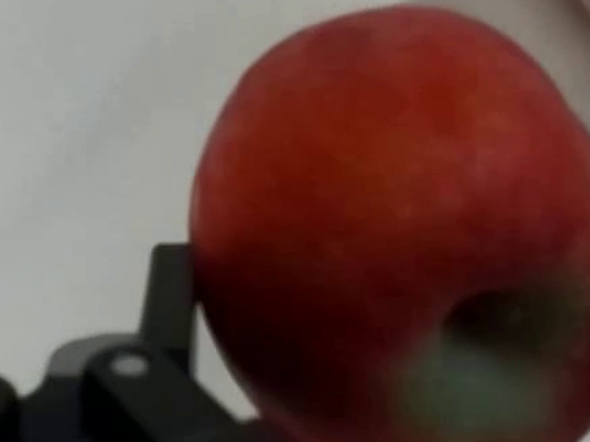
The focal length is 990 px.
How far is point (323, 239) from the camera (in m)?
0.125
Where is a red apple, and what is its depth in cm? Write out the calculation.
Position in the image: (398, 196)
Edges: (243, 385), (582, 125)
Apparent size = √((582 − 243)² + (385 − 125)²) = 427 px
Physical size ≈ 5.7 cm
Distance = focal length × physical size / apparent size = 990 × 5.7 / 427 = 13.2 cm
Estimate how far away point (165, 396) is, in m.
0.114
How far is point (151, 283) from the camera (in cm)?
14.6
